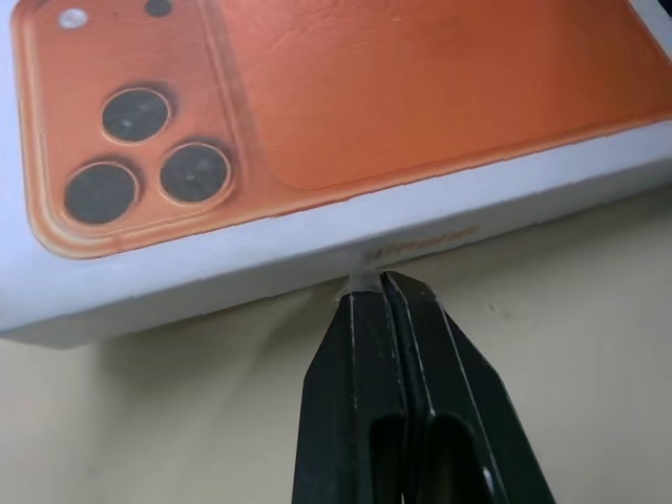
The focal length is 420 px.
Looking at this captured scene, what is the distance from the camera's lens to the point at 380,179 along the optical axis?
0.274 feet

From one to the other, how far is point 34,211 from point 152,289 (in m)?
0.028

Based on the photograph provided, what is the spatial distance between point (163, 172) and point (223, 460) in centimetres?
6.6

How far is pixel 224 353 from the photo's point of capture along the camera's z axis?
0.105 m

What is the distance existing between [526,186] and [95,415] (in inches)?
4.48

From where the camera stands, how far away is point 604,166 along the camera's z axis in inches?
3.46

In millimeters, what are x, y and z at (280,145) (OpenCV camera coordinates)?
(-11, -22, 85)

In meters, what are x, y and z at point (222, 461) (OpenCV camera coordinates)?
(-0.026, 0.048, 0.095)

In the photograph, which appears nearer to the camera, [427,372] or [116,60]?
[427,372]

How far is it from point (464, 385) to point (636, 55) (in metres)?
0.094

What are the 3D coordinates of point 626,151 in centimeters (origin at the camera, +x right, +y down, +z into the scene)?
(6.3, -2.2, 8.9)

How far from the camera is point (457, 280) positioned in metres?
0.110

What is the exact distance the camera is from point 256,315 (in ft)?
0.353

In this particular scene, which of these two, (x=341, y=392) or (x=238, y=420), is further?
(x=238, y=420)

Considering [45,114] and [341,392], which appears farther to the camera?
[45,114]

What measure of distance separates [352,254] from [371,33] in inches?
2.12

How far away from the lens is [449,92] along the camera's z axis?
9.2 centimetres

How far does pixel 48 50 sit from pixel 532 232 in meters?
0.126

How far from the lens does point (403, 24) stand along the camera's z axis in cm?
9.9

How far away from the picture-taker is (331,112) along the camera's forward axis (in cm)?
8.8

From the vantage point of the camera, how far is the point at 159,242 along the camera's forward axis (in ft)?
0.253
